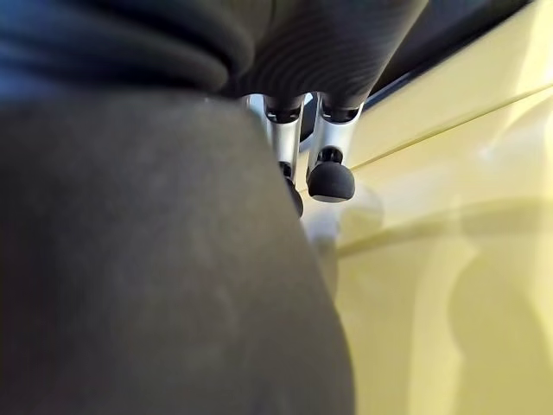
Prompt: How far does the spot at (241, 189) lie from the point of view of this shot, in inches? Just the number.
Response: 2.5

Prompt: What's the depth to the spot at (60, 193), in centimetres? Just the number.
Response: 4.5

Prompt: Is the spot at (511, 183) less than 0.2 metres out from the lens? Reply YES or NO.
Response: YES

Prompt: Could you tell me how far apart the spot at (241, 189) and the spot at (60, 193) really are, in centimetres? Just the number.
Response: 3.4

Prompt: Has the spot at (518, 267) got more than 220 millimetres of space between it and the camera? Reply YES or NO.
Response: NO

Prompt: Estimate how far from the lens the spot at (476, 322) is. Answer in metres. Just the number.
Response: 0.118

